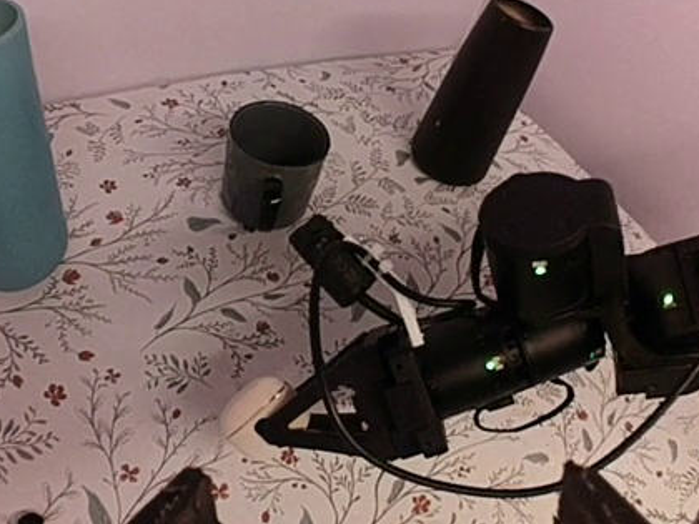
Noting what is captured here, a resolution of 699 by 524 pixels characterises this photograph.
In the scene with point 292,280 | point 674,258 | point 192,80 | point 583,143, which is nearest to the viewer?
point 674,258

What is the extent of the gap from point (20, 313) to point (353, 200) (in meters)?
0.34

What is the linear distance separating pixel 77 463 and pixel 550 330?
1.032ft

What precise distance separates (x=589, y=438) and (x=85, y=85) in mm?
623

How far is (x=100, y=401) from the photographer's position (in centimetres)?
37.7

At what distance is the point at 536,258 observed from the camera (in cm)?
24.5

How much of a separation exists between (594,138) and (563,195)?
1.960ft

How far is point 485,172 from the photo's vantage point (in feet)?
2.13

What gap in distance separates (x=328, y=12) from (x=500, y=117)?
10.63 inches

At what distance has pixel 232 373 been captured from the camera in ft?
1.39

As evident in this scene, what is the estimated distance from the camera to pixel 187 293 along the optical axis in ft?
1.50

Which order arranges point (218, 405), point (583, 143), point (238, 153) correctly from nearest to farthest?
1. point (218, 405)
2. point (238, 153)
3. point (583, 143)

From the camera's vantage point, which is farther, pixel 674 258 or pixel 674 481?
pixel 674 481

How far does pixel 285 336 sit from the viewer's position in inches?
18.04

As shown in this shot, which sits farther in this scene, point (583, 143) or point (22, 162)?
point (583, 143)

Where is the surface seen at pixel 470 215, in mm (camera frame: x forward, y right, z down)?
(617, 133, -51)

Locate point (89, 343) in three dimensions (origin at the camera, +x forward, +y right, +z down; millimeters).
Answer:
(402, -199, 65)

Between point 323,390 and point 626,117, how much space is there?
25.36 inches

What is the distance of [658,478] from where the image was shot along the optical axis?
1.501 ft

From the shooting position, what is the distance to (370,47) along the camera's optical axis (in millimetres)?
768

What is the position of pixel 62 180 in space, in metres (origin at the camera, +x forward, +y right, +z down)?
(0.487, -0.272, -0.072)

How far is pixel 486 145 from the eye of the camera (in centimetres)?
59.9

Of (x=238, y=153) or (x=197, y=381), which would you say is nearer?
(x=197, y=381)
